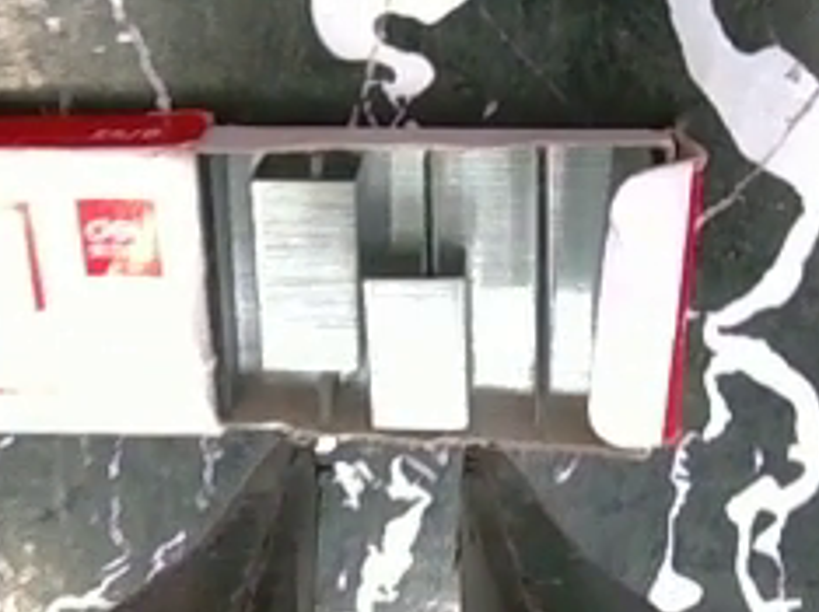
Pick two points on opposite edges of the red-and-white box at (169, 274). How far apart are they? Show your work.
Physical size ≈ 4.0 cm
Edge pixels: (166, 430), (174, 112)
Size in the image = √((174 - 166)² + (430 - 112)²) = 318 px
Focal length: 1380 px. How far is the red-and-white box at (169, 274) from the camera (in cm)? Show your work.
Depth = focal length · physical size / size in the image = 1380 · 4.0 / 318 = 17.4 cm
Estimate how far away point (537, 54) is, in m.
0.158
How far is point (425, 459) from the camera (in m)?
0.186
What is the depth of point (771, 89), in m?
0.158
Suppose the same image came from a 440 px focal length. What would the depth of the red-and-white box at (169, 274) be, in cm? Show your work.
Depth = focal length · physical size / size in the image = 440 · 4.0 / 318 = 5.5 cm
